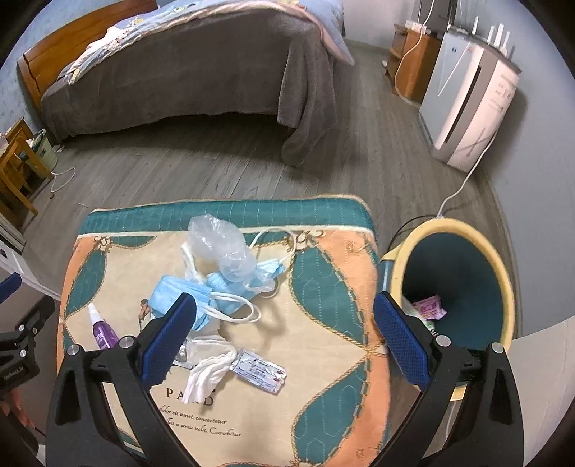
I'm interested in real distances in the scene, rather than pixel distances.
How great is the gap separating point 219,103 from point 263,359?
701 mm

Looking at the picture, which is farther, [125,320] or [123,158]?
[123,158]

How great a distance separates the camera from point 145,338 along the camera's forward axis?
6.7 cm

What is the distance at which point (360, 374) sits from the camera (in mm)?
200

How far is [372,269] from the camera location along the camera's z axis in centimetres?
26.7

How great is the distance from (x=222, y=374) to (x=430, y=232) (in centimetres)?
32.2

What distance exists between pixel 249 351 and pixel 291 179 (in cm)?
54.4

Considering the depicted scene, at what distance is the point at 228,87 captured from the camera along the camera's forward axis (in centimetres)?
54.1

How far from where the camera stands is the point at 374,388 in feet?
0.62

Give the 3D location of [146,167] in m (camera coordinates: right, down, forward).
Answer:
(-0.531, -0.260, 0.704)

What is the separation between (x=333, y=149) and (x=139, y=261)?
0.70 m

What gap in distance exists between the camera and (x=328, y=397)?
0.622ft

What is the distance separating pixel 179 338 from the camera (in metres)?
0.09

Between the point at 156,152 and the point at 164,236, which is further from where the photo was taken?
the point at 156,152

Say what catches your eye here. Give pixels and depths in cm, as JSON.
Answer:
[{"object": "mat", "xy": [323, 294], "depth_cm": 25.2}]

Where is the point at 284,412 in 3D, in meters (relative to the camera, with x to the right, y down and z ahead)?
(0.000, 0.194, 0.183)

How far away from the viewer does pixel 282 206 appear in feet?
0.99
